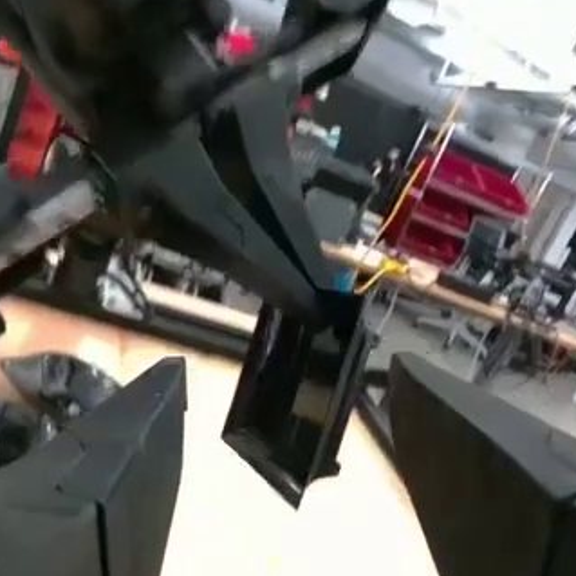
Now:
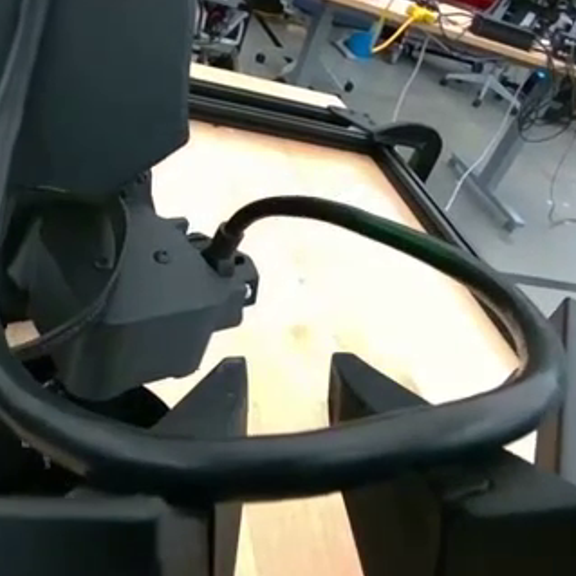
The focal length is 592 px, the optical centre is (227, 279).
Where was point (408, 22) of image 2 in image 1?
[381, 272]
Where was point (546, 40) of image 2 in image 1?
[504, 297]
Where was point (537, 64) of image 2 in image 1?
[496, 318]
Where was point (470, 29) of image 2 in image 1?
[436, 282]
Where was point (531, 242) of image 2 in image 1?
hidden
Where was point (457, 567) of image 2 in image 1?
on the gripper
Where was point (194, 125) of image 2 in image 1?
[187, 353]
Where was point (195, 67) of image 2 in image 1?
[192, 300]
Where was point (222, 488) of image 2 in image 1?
on the gripper
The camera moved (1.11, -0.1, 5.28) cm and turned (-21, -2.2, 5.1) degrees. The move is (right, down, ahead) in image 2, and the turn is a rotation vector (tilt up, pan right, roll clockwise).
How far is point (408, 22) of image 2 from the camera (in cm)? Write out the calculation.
Match in image 1: (381, 272)
Lens distortion: small
Corrected for the turn = (381, 272) rotated by (21, 2.2, -5.1) degrees = (408, 26)
Parallax in y = 26 - 22 = 4 px, too small to triangulate
Depth ≈ 218.2 cm
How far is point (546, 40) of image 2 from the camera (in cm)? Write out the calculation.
Match in image 1: (504, 297)
Lens distortion: small
Corrected for the turn = (504, 297) rotated by (21, 2.2, -5.1) degrees = (543, 41)
Parallax in x = 543 - 546 = -3 px, too small to triangulate
Depth ≈ 253.3 cm
